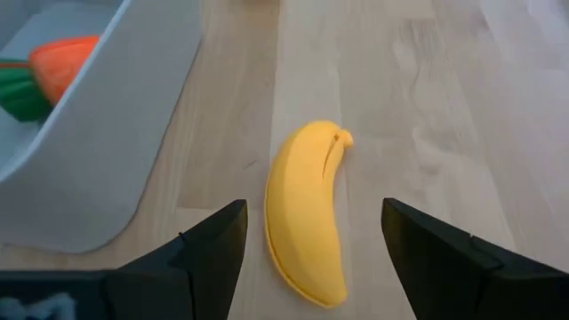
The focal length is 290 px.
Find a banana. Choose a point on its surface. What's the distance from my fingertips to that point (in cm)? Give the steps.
Where the fingertips would meet: pixel (313, 211), depth ≈ 10.9 cm
Banana: pixel (306, 213), depth ≈ 12.6 cm
Forward = object depth - fingertip depth = 12.6 - 10.9 = 1.7 cm
Right of the fingertips ≈ -0.1 cm
Down from the fingertips ≈ 0.4 cm
Straight-line distance = √(forward² + right² + down²) = √(1.7² + (-0.1)² + 0.4²) = 1.7 cm
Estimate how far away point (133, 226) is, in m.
0.145
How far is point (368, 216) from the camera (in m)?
0.158
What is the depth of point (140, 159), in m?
0.144
